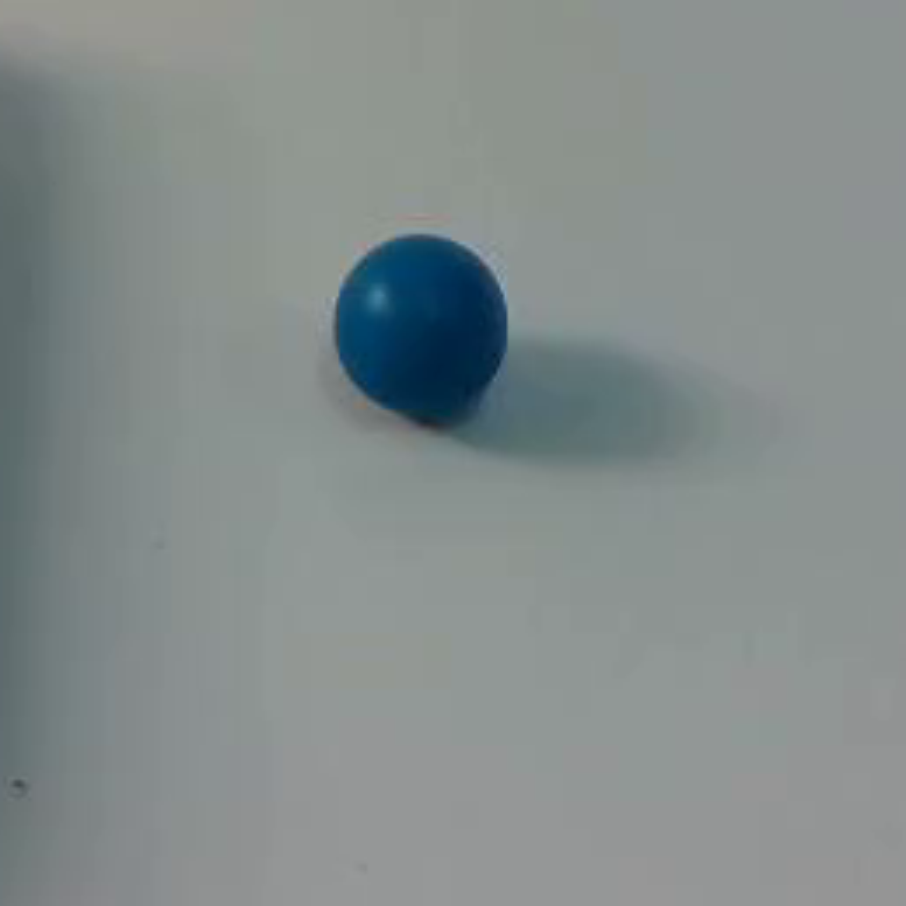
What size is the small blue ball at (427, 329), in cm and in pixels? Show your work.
Physical size: about 4.4 cm
Opposite edges: (340, 285), (503, 367)
Size in the image = sqrt((503 - 340)^2 + (367 - 285)^2) = 182 px
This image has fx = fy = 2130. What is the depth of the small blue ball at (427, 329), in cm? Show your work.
Depth = focal length * physical size / size in the image = 2130 * 4.4 / 182 = 51.5 cm
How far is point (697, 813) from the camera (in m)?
0.460
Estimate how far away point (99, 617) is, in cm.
49.2
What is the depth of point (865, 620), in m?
0.496
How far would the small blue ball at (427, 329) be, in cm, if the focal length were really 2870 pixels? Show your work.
Depth = focal length * physical size / size in the image = 2870 * 4.4 / 182 = 69.4 cm
